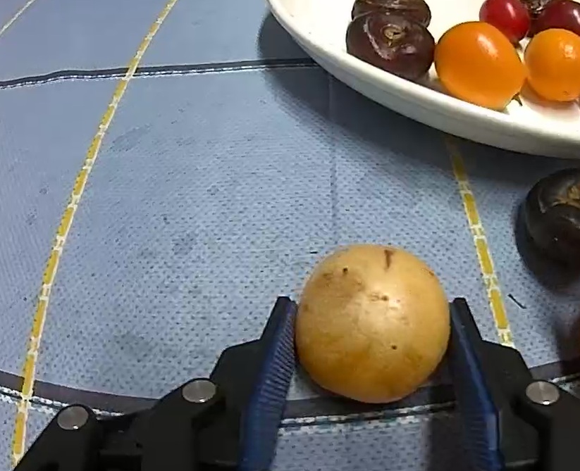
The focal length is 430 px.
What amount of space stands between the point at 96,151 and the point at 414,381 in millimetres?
160

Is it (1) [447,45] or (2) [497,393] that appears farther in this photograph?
(1) [447,45]

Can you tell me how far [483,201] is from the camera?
0.154 metres

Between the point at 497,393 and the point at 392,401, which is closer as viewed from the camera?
the point at 497,393

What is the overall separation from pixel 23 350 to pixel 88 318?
0.029 meters

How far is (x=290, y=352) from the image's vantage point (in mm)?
112

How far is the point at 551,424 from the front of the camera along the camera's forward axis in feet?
0.207

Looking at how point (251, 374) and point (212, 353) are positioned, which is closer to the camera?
point (251, 374)

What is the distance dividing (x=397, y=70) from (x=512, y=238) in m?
0.085

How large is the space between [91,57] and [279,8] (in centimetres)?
13.1

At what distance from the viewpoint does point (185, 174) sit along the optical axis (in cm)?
16.9

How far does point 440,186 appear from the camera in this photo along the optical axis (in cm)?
15.9

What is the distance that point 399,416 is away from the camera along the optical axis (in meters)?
0.113

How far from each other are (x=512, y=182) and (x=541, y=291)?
0.050 m

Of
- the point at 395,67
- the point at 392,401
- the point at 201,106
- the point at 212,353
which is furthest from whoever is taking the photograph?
the point at 201,106

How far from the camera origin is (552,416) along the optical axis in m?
0.065

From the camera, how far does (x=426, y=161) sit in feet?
0.547

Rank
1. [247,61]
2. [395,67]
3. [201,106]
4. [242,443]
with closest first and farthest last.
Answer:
1. [242,443]
2. [395,67]
3. [201,106]
4. [247,61]

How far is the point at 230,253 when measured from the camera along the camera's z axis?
0.483 feet

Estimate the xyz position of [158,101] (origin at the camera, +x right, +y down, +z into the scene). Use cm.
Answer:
(-6.6, -6.3, 19.8)

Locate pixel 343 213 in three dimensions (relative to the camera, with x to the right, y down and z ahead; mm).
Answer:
(19, -8, 154)

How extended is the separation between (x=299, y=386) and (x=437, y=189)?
9.0 cm

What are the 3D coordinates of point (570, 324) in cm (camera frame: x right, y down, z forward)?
(9.3, 3.2, 12.2)
